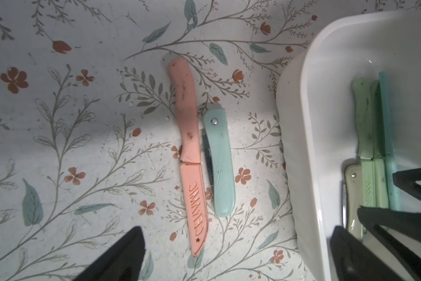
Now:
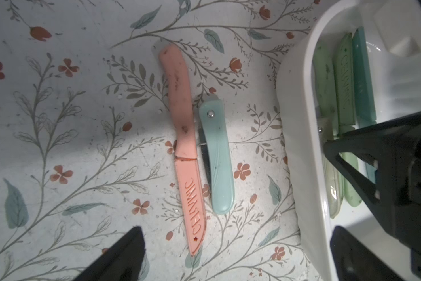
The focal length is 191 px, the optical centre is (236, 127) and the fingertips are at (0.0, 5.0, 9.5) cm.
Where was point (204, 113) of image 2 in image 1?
[208, 120]
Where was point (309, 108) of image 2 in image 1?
[306, 117]
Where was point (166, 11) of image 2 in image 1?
[175, 26]
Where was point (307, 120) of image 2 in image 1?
[303, 128]
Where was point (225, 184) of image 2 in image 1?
[227, 188]
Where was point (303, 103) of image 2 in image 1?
[300, 112]
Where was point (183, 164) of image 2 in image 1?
[187, 168]
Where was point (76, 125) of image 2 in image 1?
[90, 130]
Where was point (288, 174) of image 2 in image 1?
[287, 180]
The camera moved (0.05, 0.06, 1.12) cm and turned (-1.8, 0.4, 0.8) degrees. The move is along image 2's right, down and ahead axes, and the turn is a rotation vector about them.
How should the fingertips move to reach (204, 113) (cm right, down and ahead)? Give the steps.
Same point in image 1: (208, 120)
Lens distortion: small
With the camera's turn undone = (208, 120) rotated by (1.8, -0.4, -0.8) degrees = (206, 114)
Parallax in x = 206 - 204 = 2 px, too small to triangulate
Depth: about 16.1 cm
Right of the camera = (x - centre x) * depth / focal length = (204 - 236) * 16.1 / 191 = -2.7 cm
Down from the camera = (y - centre y) * depth / focal length = (113 - 127) * 16.1 / 191 = -1.2 cm
From the fingertips = (right, down, depth) - fingertips = (-2.7, -1.2, 16.1) - (0.0, 5.0, 9.5) = (-2.7, -6.2, 6.6) cm
Would the fingertips close on that exact spot? no
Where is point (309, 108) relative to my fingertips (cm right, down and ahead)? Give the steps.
Same point in image 1: (306, 117)
Lens distortion: small
With the camera's turn undone = (306, 117) rotated by (1.8, -0.4, -0.8) degrees = (304, 110)
Parallax in x = 304 - 309 = -5 px, too small to triangulate
Depth: about 12.2 cm
Right of the camera = (x - centre x) * depth / focal length = (309 - 236) * 12.2 / 191 = 4.7 cm
Down from the camera = (y - centre y) * depth / focal length = (108 - 127) * 12.2 / 191 = -1.2 cm
From the fingertips = (right, down, depth) - fingertips = (4.7, -1.2, 12.2) - (0.0, 5.0, 9.5) = (4.7, -6.2, 2.7) cm
Would the fingertips close on that exact spot? no
